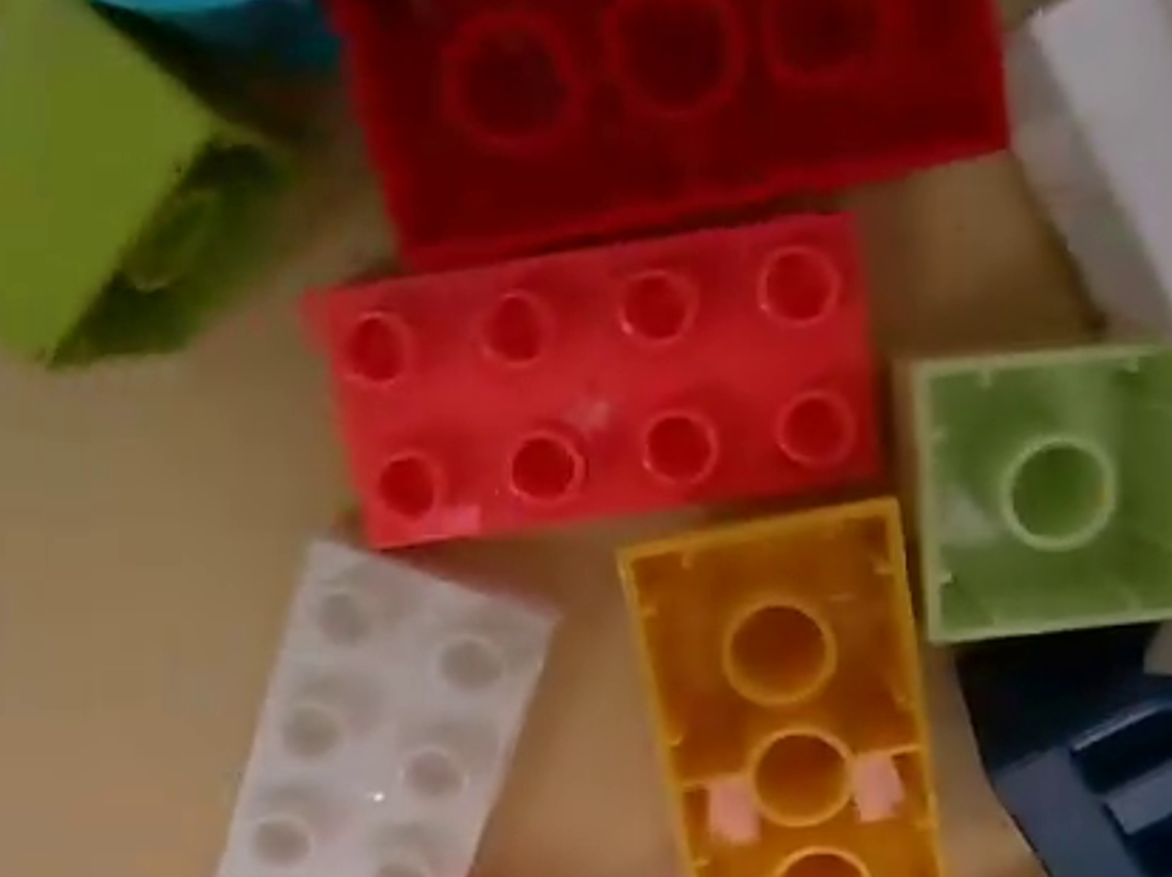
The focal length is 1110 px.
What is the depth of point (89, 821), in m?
0.158
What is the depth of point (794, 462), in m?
0.134
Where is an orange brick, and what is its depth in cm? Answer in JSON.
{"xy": [802, 776], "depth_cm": 13.6}
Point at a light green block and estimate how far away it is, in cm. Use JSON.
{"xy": [1057, 496], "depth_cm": 12.7}
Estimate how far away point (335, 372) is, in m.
0.131
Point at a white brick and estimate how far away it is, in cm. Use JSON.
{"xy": [372, 765], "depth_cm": 14.4}
